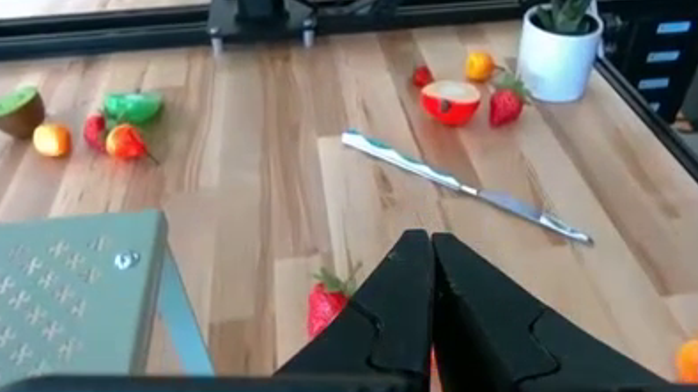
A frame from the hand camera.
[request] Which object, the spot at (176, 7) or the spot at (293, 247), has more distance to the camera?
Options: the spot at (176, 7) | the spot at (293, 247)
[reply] the spot at (176, 7)
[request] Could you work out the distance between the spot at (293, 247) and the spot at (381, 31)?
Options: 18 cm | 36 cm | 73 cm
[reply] 36 cm
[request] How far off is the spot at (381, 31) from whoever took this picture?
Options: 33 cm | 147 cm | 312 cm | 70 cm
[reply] 70 cm
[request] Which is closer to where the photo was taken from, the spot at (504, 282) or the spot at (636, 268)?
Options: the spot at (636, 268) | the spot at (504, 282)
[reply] the spot at (504, 282)
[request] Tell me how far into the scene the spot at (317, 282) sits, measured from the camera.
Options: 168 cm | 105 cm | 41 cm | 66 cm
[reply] 41 cm
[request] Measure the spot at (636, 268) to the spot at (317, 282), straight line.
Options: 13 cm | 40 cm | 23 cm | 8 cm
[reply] 23 cm
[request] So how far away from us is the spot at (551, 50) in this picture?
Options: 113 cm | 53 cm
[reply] 53 cm
